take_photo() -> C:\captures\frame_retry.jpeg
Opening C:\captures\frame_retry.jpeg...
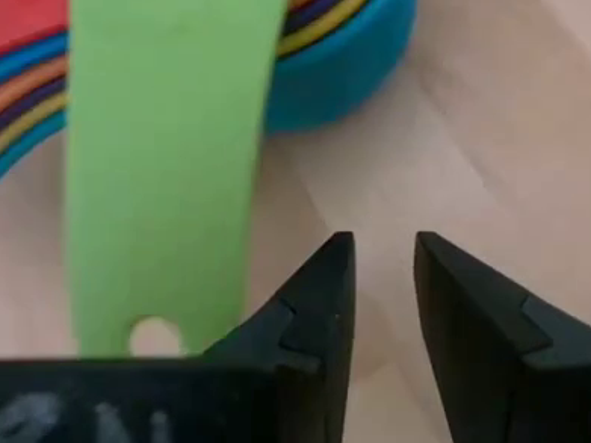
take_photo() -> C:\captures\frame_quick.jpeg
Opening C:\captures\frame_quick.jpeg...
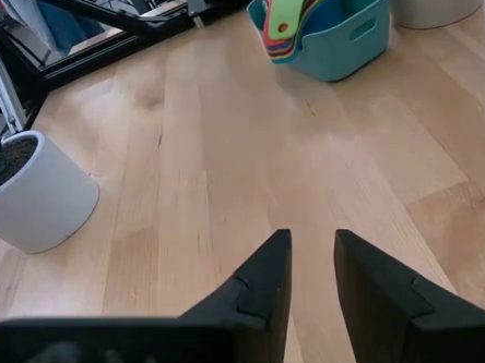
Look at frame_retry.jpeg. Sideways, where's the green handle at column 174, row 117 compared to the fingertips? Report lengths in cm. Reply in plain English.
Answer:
Measured left/right from the fingertips, the green handle at column 174, row 117 sits 3.9 cm to the left.
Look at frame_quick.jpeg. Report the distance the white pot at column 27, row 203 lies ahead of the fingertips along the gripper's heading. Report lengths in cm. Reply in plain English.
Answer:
The along-axis distance from the fingertips to the white pot at column 27, row 203 works out to 18.0 cm.
